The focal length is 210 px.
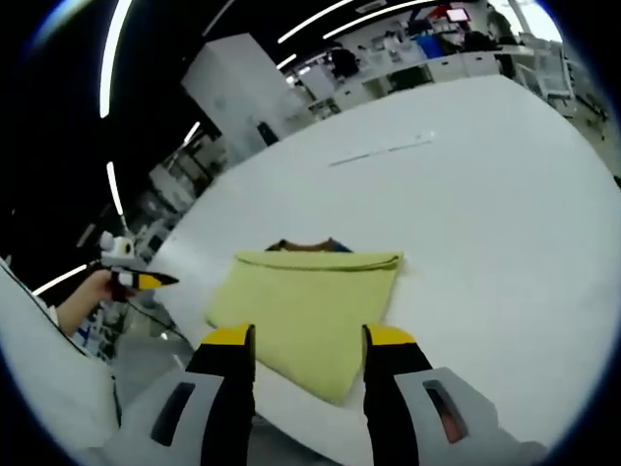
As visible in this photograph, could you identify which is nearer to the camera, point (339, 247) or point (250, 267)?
point (339, 247)

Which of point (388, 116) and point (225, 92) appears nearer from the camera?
point (388, 116)

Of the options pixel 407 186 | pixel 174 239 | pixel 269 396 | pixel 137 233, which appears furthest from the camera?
pixel 137 233

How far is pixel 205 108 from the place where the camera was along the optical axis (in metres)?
2.803

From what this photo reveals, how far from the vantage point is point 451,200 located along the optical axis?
10.17 inches

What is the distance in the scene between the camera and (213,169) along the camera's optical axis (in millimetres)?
4933

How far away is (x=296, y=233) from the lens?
1.405 ft

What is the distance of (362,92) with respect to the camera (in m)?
1.867

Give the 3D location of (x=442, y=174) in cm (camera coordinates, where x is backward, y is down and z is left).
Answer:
(-30.1, -10.1, -22.9)

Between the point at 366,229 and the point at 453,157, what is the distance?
9.04 inches

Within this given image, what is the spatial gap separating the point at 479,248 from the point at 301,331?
0.806 feet

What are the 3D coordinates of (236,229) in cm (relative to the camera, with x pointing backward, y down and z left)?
(-64.7, -1.3, 23.8)

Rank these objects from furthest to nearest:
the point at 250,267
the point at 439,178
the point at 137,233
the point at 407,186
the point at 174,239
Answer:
1. the point at 137,233
2. the point at 174,239
3. the point at 250,267
4. the point at 407,186
5. the point at 439,178

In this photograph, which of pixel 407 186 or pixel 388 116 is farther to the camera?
pixel 388 116

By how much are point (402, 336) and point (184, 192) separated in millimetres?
5959

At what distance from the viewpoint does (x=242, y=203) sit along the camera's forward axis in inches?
31.28

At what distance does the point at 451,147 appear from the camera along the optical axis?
0.331 meters

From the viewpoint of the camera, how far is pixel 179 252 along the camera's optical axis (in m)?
0.931

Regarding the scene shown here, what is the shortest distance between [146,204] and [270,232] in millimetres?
5594

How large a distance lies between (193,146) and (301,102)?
3620 millimetres

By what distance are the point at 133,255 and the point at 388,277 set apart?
1.619 feet

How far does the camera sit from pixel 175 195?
4683 millimetres

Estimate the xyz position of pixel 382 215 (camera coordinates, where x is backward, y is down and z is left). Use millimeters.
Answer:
(-325, -29, -117)
